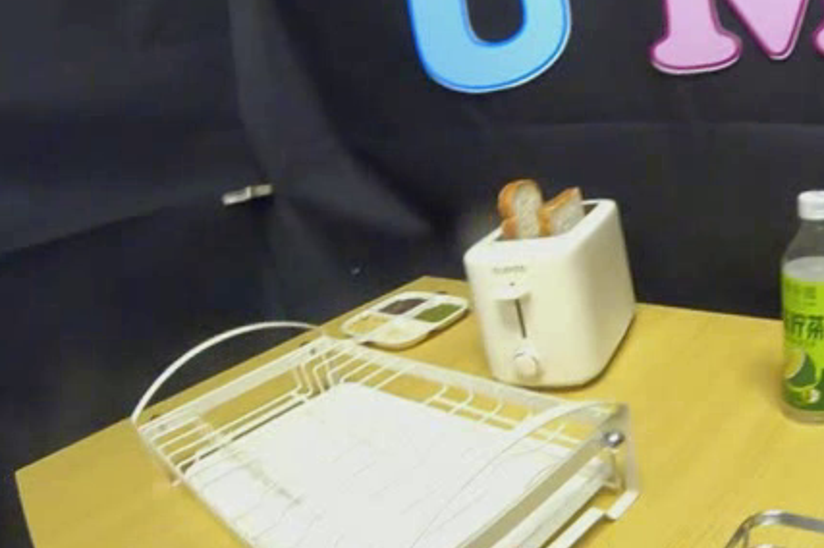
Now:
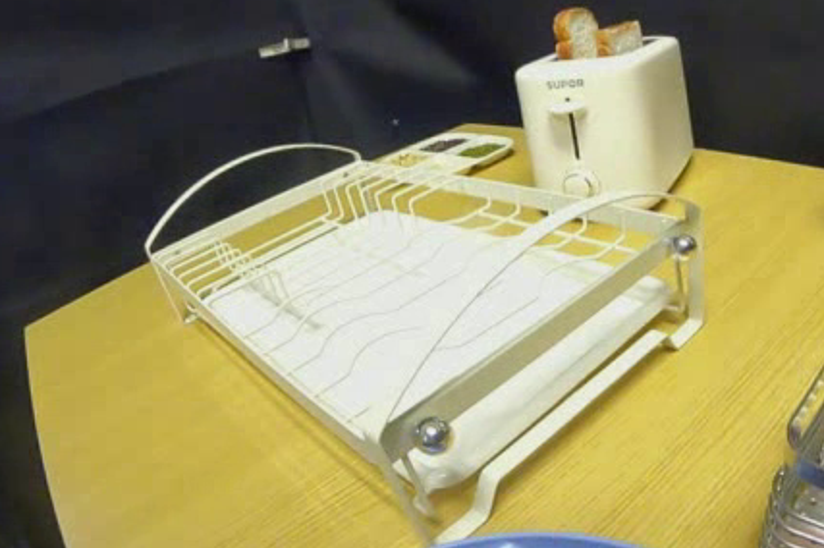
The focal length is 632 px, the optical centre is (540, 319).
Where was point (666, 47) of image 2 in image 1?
[606, 214]
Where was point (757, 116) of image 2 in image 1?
[695, 268]
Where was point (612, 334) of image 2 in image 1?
[562, 508]
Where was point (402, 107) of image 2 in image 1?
[362, 255]
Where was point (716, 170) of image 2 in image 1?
[657, 328]
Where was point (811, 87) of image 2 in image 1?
[744, 236]
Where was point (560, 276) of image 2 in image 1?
[514, 460]
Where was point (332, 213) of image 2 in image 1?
[301, 388]
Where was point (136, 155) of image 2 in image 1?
[110, 295]
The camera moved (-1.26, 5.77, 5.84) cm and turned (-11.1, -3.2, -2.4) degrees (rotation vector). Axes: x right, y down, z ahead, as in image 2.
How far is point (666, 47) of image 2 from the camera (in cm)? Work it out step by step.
In image 1: (606, 214)
Lens distortion: too large to triangulate
Depth by eye ~ 53.4 cm
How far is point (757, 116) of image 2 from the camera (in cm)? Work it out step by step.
In image 1: (695, 268)
Lens distortion: too large to triangulate
Depth by eye ~ 67.8 cm
